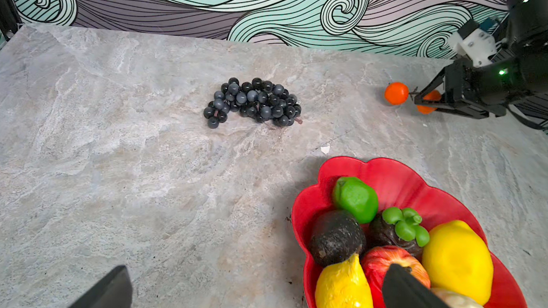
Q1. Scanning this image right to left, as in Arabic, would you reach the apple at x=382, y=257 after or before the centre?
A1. Before

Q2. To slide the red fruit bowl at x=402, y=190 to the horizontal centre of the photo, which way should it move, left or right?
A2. Left

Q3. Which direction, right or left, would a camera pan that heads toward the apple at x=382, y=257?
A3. Right

